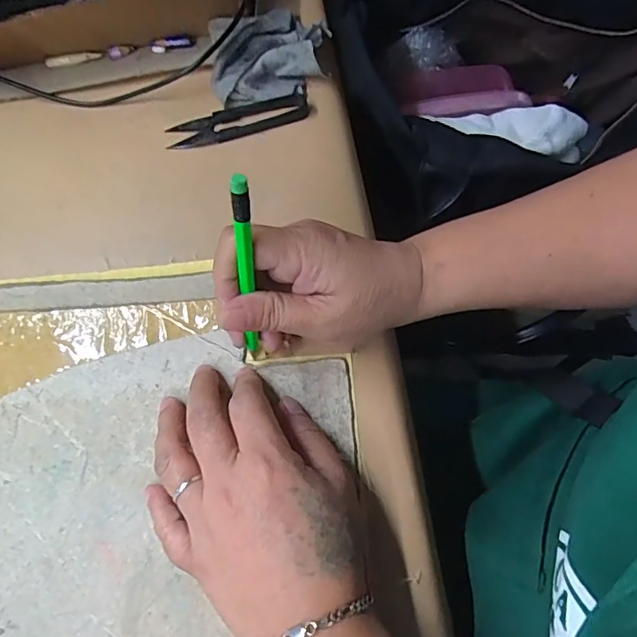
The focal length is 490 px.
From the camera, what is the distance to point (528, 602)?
0.23 meters

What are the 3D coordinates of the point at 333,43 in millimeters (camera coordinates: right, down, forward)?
(11, -204, 366)

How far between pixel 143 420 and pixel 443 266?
0.591ft

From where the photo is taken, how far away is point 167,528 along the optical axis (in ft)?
0.77

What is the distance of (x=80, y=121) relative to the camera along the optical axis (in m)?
0.35

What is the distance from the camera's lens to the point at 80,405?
0.898 feet

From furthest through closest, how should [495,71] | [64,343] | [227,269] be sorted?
[495,71], [64,343], [227,269]

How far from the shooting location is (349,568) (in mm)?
205

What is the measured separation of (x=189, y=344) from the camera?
28.5cm

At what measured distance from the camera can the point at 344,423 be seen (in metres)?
0.27

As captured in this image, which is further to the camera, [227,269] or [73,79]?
[73,79]

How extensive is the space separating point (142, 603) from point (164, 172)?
0.26 m

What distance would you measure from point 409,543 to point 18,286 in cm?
26.7

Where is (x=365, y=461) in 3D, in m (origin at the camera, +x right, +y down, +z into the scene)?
(0.024, 0.075, 0.258)

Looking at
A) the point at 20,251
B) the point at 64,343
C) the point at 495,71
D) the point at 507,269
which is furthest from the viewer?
the point at 495,71

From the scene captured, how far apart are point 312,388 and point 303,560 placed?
9.4 centimetres

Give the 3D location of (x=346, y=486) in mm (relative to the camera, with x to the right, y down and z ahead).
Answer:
(13, 78, 229)

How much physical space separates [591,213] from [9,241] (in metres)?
0.35

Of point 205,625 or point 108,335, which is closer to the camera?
point 205,625

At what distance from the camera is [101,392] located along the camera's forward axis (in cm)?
27.7

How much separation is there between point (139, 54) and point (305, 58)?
0.13m

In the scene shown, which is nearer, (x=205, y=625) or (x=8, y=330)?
(x=205, y=625)

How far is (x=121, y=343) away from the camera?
11.28 inches
